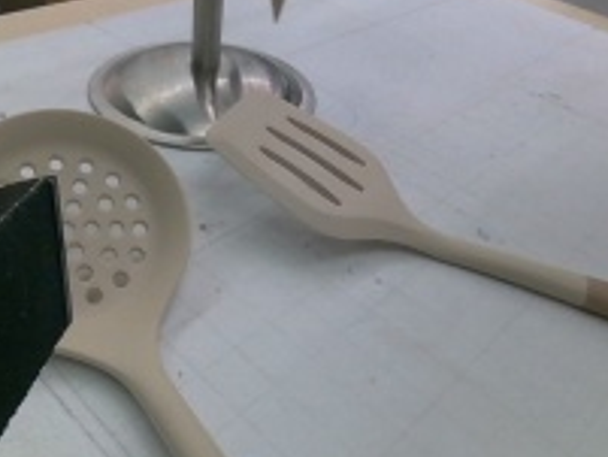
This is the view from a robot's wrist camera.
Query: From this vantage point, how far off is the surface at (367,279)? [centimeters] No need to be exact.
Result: 31
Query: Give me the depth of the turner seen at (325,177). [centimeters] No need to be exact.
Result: 32
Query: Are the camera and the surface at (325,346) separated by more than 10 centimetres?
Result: Yep
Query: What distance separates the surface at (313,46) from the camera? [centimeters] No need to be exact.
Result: 51
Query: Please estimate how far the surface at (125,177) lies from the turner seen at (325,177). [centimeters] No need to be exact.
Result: 10
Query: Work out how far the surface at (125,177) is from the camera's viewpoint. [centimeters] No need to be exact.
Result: 29
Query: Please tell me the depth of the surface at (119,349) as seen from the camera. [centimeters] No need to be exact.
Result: 25
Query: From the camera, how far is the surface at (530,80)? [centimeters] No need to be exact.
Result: 52
